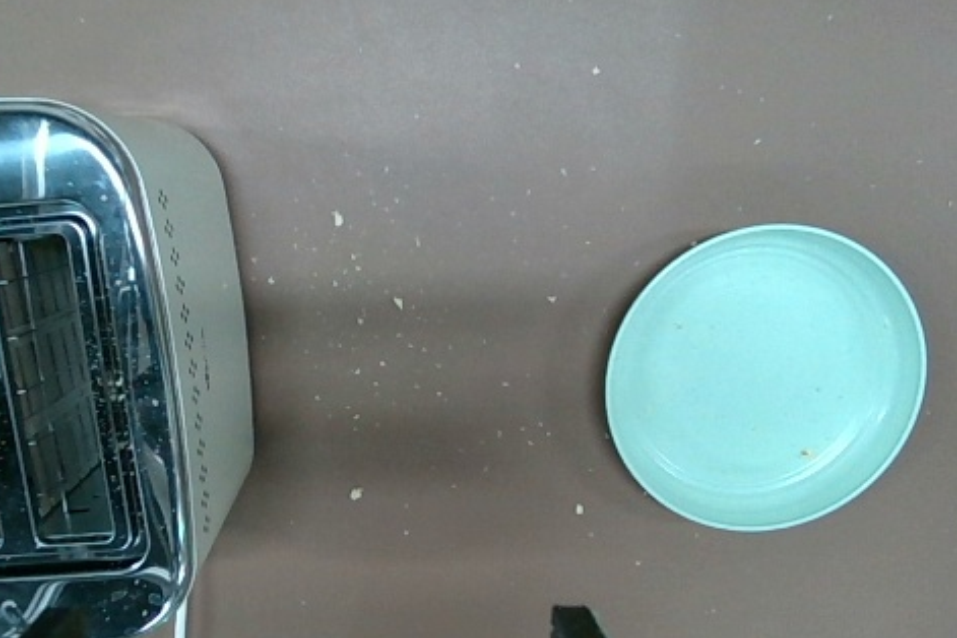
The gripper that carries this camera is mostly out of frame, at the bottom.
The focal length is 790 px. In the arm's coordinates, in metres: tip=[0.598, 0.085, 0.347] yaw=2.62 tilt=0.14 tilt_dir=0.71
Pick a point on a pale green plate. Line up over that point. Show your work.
Pale green plate: at (767, 374)
Going straight down, the gripper lands at: (380, 300)
Error right in the picture ≈ 0.249 m
Error up in the picture ≈ -0.052 m
Picture right, in the arm's axes = (cos(yaw), sin(yaw)) = (cos(2.62), sin(2.62)) = (-0.867, 0.498)
Picture up, in the arm's axes = (-sin(yaw), cos(yaw)) = (-0.498, -0.867)
Move = error right × picture right + error up × picture up = 0.249 × (-0.867, 0.498) + (-0.052) × (-0.498, -0.867) = (-0.190, 0.169) m
Target = tip + move = (0.598, 0.085) + (-0.190, 0.169) = (0.408, 0.254) m
Distance to move = √((-0.190)² + 0.169²) = 0.254 m
Lined up to begin with (within 0.02 m)? 0.254 ≥ 0.02, so no
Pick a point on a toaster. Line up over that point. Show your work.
Toaster: at (19, 374)
Going straight down, the gripper lands at: (380, 300)
Error right in the picture ≈ -0.153 m
Error up in the picture ≈ 0.002 m
Picture right, in the arm's axes = (cos(yaw), sin(yaw)) = (cos(2.62), sin(2.62)) = (-0.867, 0.498)
Picture up, in the arm's axes = (-sin(yaw), cos(yaw)) = (-0.498, -0.867)
Move = error right × picture right + error up × picture up = -0.153 × (-0.867, 0.498) + 0.002 × (-0.498, -0.867) = (0.132, -0.078) m
Target = tip + move = (0.598, 0.085) + (0.132, -0.078) = (0.730, 0.007) m
Distance to move = √(0.132² + (-0.078)²) = 0.153 m
Lined up to begin with (within 0.02 m)? 0.153 ≥ 0.02, so no
